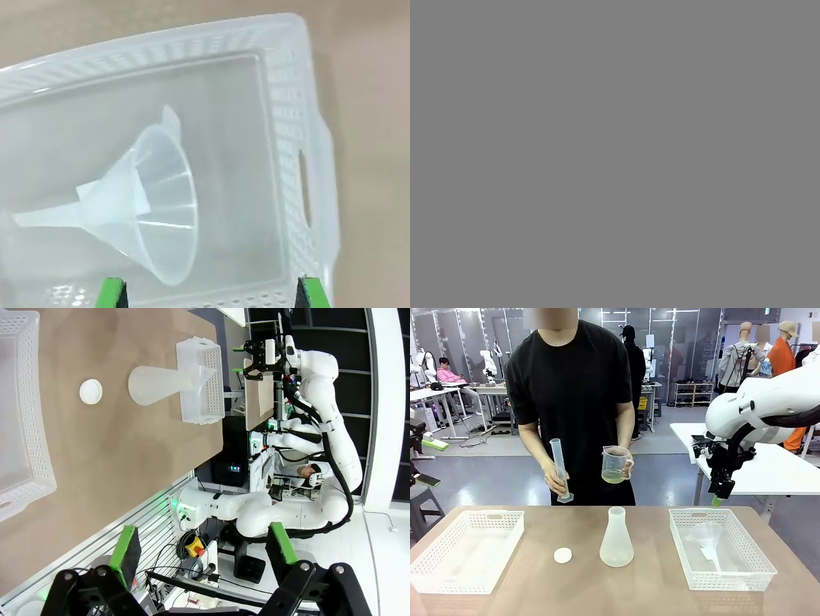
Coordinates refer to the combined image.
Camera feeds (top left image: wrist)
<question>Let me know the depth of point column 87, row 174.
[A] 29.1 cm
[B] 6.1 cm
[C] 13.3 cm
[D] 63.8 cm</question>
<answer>[A] 29.1 cm</answer>
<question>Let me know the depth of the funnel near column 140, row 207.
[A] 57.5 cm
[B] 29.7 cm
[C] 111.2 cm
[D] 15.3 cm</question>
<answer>[B] 29.7 cm</answer>
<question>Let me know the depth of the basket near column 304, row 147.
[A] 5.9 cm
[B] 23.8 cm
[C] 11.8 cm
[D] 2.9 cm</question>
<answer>[B] 23.8 cm</answer>
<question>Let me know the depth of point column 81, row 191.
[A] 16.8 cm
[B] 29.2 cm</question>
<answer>[B] 29.2 cm</answer>
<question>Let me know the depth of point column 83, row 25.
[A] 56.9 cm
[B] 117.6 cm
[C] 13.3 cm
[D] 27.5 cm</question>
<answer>[D] 27.5 cm</answer>
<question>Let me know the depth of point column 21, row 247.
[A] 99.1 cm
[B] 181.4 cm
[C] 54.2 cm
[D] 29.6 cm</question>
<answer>[D] 29.6 cm</answer>
